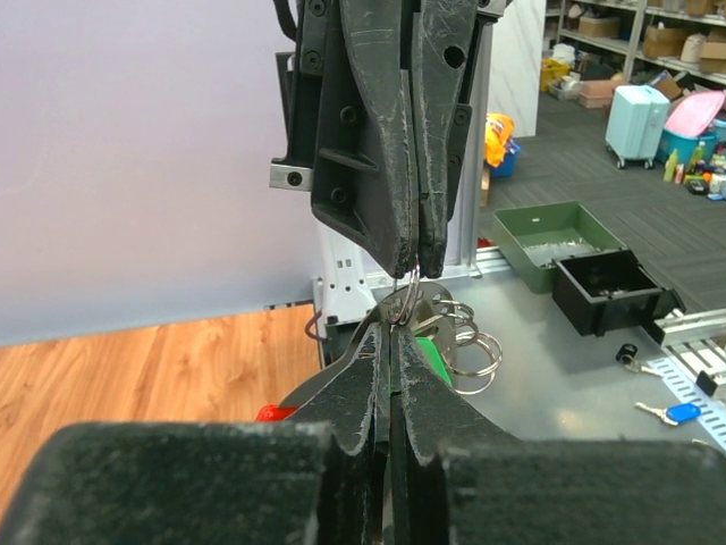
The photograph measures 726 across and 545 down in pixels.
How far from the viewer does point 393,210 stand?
13.7 cm

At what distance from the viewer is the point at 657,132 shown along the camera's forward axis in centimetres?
331.2

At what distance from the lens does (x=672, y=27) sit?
4.343 meters

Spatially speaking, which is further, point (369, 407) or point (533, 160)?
point (533, 160)

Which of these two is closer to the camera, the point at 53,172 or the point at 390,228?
the point at 390,228

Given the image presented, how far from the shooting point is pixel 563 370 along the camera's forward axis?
688mm

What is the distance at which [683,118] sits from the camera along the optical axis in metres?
3.321

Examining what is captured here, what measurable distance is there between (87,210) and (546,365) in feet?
2.426

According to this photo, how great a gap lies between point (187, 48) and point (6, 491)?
599mm

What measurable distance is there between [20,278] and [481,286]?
2.541 feet

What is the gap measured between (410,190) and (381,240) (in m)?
0.019

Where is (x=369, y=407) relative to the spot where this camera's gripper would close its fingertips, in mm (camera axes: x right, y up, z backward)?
(-7, -5, 62)

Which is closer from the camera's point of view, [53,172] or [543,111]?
[53,172]

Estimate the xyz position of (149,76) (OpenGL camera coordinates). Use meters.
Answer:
(-0.297, 0.273, -0.702)

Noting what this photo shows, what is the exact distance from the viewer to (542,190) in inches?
125.84

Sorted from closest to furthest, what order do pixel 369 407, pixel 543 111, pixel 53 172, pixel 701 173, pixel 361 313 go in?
pixel 369 407
pixel 361 313
pixel 53 172
pixel 701 173
pixel 543 111

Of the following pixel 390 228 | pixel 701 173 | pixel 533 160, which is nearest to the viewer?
pixel 390 228

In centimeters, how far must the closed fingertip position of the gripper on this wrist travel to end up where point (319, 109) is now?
9.1

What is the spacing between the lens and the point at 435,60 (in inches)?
6.34

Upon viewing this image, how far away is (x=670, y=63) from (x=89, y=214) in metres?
4.927

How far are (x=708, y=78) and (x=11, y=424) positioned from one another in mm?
4865

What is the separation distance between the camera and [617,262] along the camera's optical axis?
802 mm

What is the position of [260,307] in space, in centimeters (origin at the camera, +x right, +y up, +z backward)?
(-19.0, -6.5, -93.1)

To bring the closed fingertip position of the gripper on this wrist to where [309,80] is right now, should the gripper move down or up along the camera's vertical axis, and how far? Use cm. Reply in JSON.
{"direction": "up", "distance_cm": 9.3}

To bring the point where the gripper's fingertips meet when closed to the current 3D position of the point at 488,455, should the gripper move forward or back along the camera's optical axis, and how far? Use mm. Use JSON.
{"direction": "back", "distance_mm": 117}

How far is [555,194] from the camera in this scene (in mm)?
3118

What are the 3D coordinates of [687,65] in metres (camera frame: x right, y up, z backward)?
(2.808, 1.790, -4.046)
